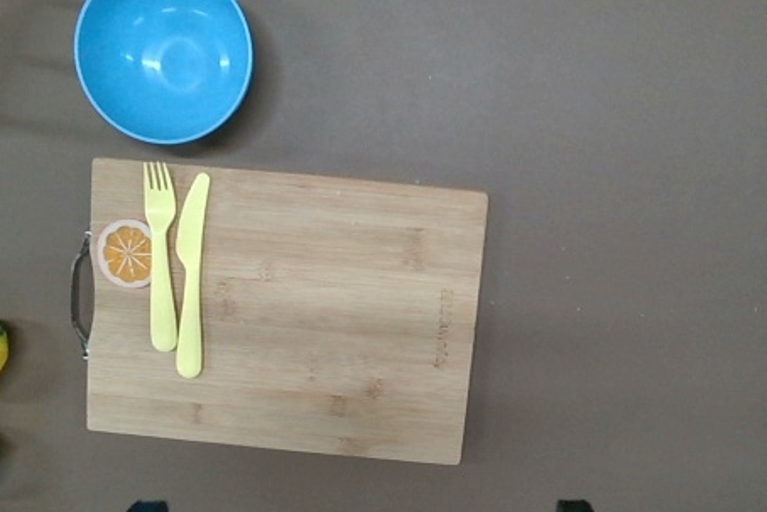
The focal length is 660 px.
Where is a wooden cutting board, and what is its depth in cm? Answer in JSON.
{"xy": [342, 281], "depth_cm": 55.0}
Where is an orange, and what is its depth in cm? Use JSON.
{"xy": [124, 244], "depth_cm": 54.6}
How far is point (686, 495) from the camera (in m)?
0.583
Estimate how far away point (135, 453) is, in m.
0.584
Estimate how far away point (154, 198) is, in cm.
53.8
